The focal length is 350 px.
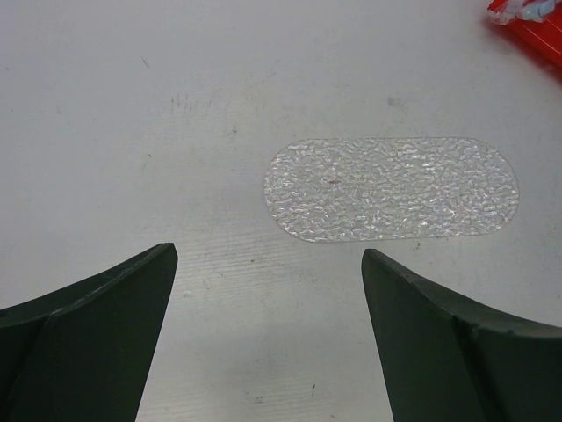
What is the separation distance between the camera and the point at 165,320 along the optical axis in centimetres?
33.0

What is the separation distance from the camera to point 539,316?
0.36 metres

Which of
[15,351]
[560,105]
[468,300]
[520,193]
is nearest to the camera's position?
[15,351]

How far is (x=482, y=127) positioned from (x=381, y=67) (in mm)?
142

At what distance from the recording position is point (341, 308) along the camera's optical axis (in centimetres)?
34.8

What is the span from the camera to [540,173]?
40.5 centimetres

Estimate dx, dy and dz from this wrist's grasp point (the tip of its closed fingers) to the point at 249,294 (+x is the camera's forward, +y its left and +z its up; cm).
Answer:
(19.4, 2.4, -6.1)

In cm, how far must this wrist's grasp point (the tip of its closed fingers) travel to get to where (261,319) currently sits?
20.8

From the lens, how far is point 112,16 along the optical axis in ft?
1.33

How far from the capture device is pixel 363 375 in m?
0.33

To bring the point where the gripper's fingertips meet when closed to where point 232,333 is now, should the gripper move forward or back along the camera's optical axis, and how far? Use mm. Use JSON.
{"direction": "forward", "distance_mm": 183}

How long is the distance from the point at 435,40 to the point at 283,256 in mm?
341

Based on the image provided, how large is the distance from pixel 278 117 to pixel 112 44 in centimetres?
21.2

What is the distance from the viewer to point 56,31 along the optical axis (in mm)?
395

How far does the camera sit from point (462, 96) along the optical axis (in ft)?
1.39

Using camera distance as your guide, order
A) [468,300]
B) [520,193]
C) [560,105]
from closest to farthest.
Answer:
[468,300]
[520,193]
[560,105]

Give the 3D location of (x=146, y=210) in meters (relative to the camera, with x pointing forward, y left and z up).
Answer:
(0.354, 0.137, 0.004)

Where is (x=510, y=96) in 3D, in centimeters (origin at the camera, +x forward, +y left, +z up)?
(42.9, -29.1, 14.9)

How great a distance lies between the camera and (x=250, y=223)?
360mm

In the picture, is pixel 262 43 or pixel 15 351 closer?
pixel 15 351

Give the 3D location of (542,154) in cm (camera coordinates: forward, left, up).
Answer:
(41.2, -31.8, 7.3)

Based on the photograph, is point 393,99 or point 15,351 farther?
point 393,99

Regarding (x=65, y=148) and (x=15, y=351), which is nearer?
(x=15, y=351)

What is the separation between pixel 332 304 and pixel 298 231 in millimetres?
81

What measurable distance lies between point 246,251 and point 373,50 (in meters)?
0.29

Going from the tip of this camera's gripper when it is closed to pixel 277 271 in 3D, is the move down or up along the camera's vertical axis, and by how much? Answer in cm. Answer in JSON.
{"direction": "down", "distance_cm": 4.0}

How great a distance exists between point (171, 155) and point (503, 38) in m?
0.45
